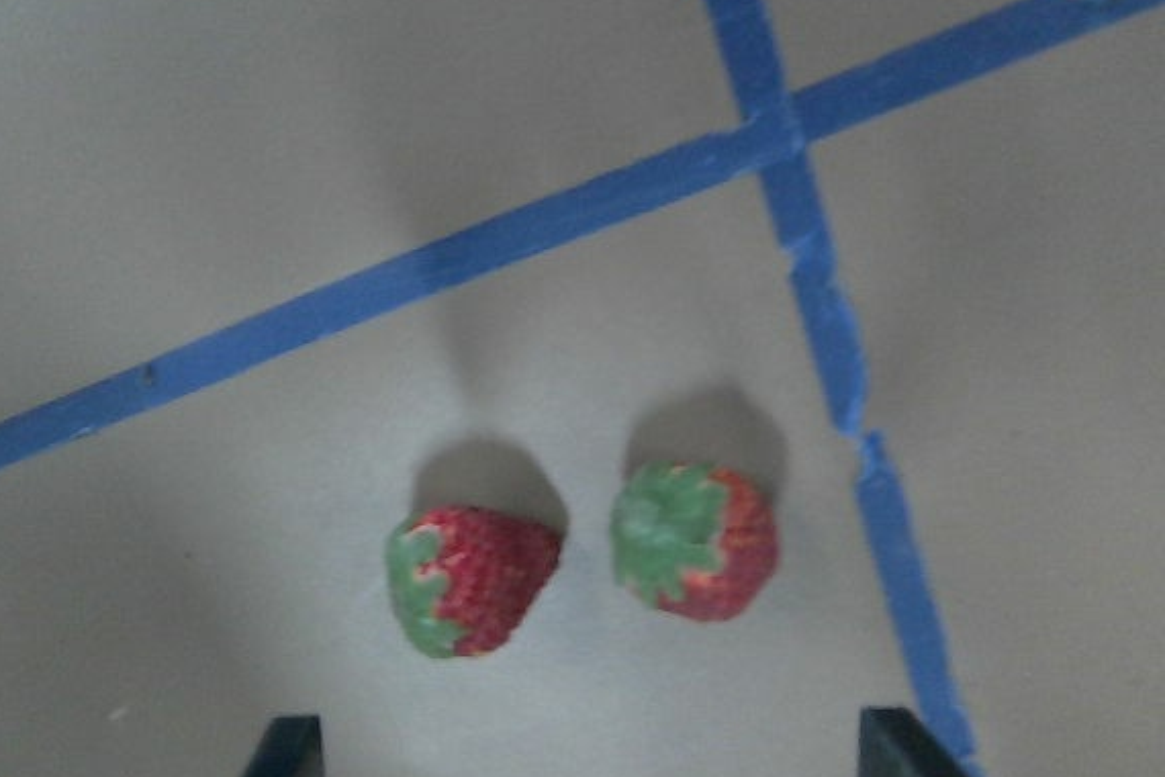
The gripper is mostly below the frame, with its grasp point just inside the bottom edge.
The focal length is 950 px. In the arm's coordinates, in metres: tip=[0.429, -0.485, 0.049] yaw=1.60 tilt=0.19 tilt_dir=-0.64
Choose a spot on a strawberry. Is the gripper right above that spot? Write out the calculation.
Strawberry: pixel (467, 567)
Going straight down, the gripper lands at: (597, 602)
Offset right in the picture ≈ -0.023 m
Offset up in the picture ≈ 0.019 m
Picture right, in the arm's axes = (cos(yaw), sin(yaw)) = (cos(1.60), sin(1.60)) = (-0.029, 1.000)
Picture up, in the arm's axes = (-sin(yaw), cos(yaw)) = (-1.000, -0.029)
Move = offset right × picture right + offset up × picture up = -0.023 × (-0.029, 1.000) + 0.019 × (-1.000, -0.029) = (-0.018, -0.024) m
Target = tip + move = (0.429, -0.485) + (-0.018, -0.024) = (0.411, -0.509) m
Length of the move = √((-0.018)² + (-0.024)²) = 0.030 m
Lined up (within 0.02 m)? 0.030 ≥ 0.02, so no
